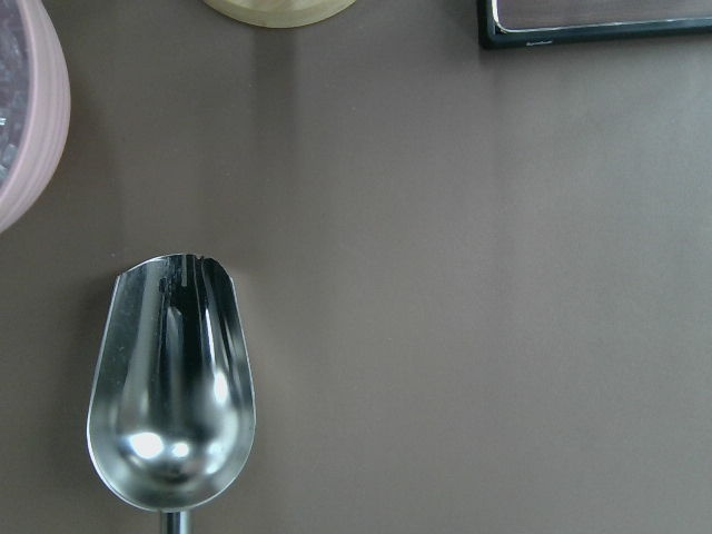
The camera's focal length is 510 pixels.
1. Estimate how far the spot at (x=345, y=366) lies from the spot at (x=547, y=66) in the physical scene. Answer in centimetres. Tell me briefly.
About 23 cm, straight-line.
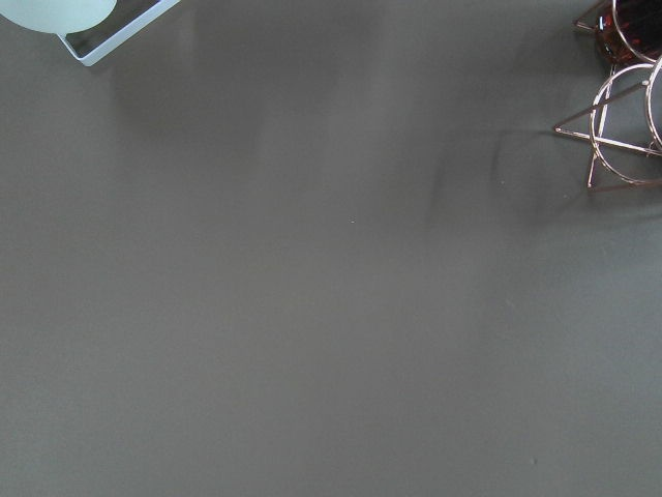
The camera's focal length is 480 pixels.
2. Estimate how far the spot at (x=36, y=382) lies from the spot at (x=627, y=469) in the physical scene. Answer in centimetres. Tell me briefly.
About 50 cm, straight-line.
